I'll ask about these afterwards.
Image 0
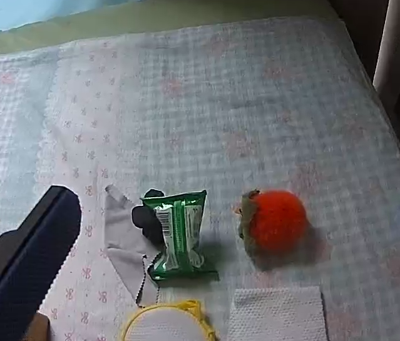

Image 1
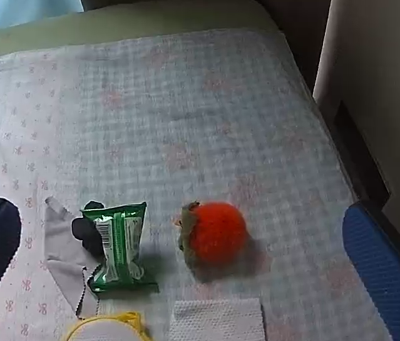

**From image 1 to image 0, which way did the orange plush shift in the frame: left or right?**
right

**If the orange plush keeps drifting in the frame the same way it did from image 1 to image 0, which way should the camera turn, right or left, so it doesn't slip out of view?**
right

